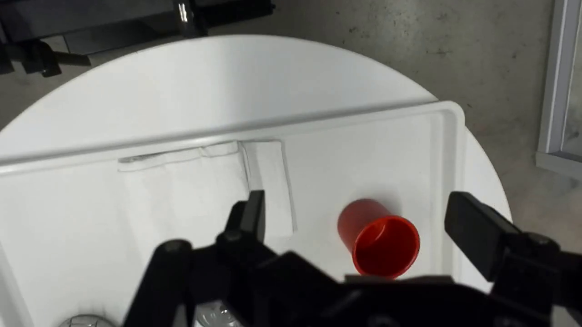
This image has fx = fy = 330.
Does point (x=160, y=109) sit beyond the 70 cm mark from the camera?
No
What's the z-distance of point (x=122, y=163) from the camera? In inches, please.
16.1 in
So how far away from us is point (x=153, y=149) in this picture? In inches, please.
16.2 in
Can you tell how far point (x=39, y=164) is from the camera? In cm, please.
39.8 cm
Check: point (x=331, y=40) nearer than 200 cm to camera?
Yes
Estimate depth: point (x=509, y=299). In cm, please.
8.1 cm
